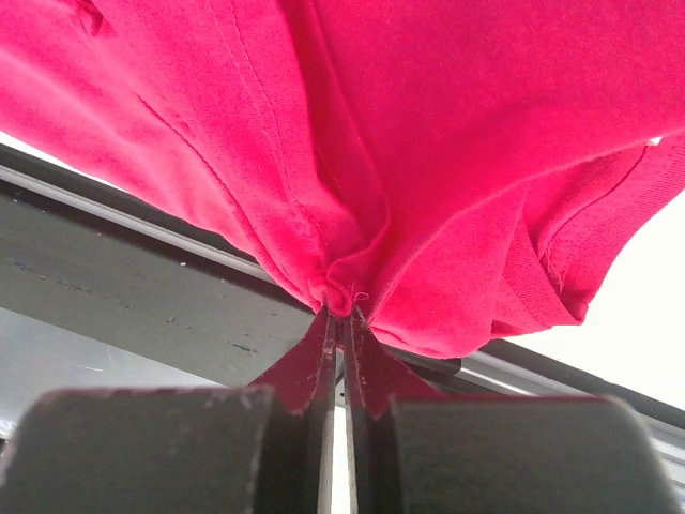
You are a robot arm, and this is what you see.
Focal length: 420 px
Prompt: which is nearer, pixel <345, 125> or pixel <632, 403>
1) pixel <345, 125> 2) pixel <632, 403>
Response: 1)

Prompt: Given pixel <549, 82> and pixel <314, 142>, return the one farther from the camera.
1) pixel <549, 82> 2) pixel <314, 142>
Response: 2)

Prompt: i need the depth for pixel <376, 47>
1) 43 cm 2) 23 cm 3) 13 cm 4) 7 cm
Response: 3)

